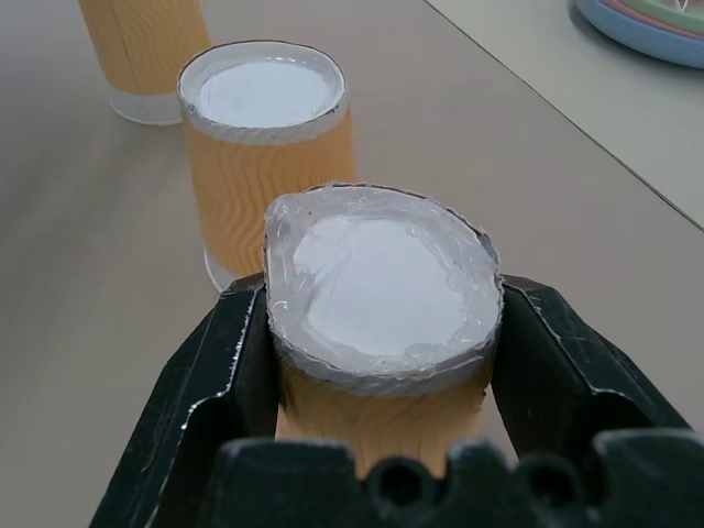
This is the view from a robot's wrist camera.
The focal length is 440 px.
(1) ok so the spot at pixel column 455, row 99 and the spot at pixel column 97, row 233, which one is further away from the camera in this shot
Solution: the spot at pixel column 455, row 99
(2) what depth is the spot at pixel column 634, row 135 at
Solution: 264 mm
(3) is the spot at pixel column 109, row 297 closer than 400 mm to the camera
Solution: yes
